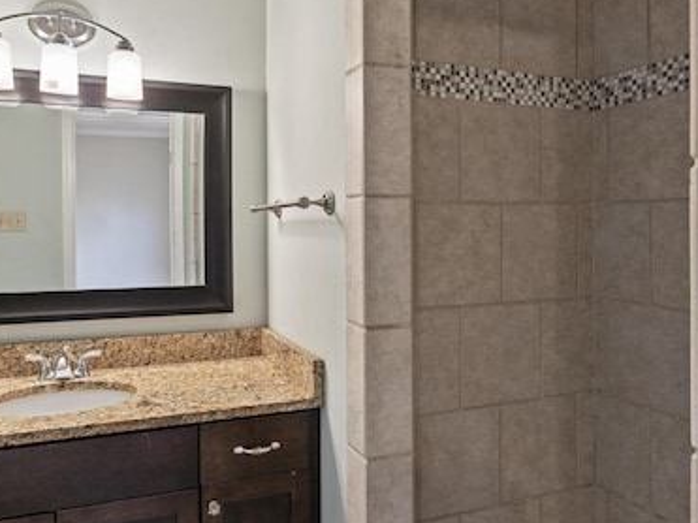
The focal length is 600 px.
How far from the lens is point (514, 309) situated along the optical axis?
6.79 feet

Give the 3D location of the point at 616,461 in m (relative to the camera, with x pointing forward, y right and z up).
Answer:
(2.15, 0.92, -0.69)

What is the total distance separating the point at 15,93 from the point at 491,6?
1.63 meters

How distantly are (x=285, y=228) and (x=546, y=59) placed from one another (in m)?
1.09

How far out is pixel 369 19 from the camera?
1458 mm

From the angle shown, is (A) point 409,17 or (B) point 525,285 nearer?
(A) point 409,17

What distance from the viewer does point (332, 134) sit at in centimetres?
166

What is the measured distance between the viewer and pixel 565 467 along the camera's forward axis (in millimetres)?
2185

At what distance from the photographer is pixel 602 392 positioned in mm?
2195

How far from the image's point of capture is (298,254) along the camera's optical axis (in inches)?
77.3

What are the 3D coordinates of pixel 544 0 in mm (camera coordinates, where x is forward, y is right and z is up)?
(2074, 676, 908)

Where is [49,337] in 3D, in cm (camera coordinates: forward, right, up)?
(203, -104, -26)

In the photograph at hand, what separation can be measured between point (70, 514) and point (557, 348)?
1612mm

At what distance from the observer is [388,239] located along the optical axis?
1503mm

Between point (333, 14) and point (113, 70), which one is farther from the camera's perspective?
point (113, 70)

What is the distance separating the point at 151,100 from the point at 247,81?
0.37 metres

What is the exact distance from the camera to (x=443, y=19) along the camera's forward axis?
1931 millimetres

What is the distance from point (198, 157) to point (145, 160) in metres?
0.19

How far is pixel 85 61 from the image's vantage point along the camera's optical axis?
202 cm

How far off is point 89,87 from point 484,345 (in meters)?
1.63
